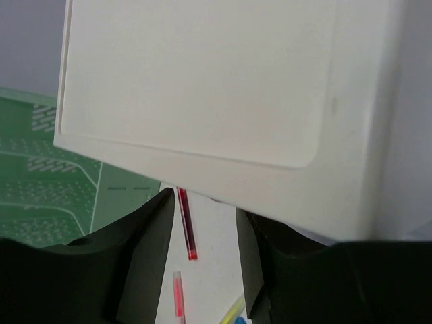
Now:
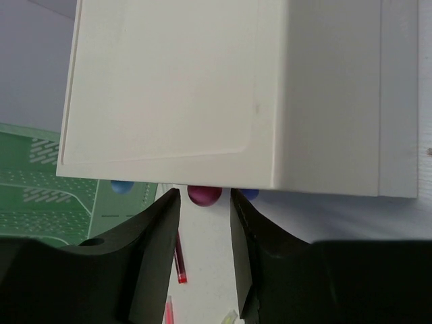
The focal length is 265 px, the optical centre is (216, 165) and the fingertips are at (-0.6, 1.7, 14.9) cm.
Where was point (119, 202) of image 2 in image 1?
[126, 174]
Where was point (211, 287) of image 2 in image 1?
[223, 266]
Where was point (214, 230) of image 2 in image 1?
[228, 208]
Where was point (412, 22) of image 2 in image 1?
out of view
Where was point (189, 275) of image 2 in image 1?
[200, 252]
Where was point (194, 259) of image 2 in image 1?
[205, 236]
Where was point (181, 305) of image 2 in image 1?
[190, 281]
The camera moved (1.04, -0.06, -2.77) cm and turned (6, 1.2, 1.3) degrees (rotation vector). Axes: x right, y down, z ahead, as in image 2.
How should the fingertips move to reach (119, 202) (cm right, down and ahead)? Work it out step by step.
Match in image 1: (126, 174)
Lens distortion: small
Without the rotation = (126, 174) rotated by (-6, -1.2, -1.3) degrees = (119, 204)
Parallax in y = 204 - 202 = 2 px, too small to triangulate
Depth: about 37.8 cm
Right of the camera = (x - centre x) * depth / focal length = (119 - 216) * 37.8 / 265 = -13.8 cm
Down from the camera = (y - centre y) * depth / focal length = (202 - 165) * 37.8 / 265 = 5.3 cm
Offset = (right, down, depth) - fingertips = (-13.8, 5.3, 37.8) - (-0.6, 1.7, 14.9) = (-13.2, 3.6, 22.9) cm
Would the fingertips close on that exact spot? no
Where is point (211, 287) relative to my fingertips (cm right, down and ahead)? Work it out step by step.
Match in image 1: (223, 266)
Lens distortion: small
Without the rotation = (223, 266) rotated by (-6, -1.2, -1.3) degrees = (220, 299)
Parallax in y = 299 - 287 = 12 px
Pixels from centre = 299 - 165 = 134 px
Depth = (focal length * move down - pixels from centre * move ahead) / parallax = (265 * (-0.06) - 134 * (-2.77)) / 12 = (-15.9 - (-371.18)) / 12 = 355.28 / 12 = 29.6 cm
Right of the camera = (x - centre x) * depth / focal length = (211 - 216) * 29.6 / 265 = -0.6 cm
Down from the camera = (y - centre y) * depth / focal length = (287 - 165) * 29.6 / 265 = 13.6 cm
Offset = (right, down, depth) - fingertips = (-0.6, 13.6, 29.6) - (-0.6, 1.7, 14.9) = (0.0, 11.9, 14.7) cm
Would the fingertips close on that exact spot? no
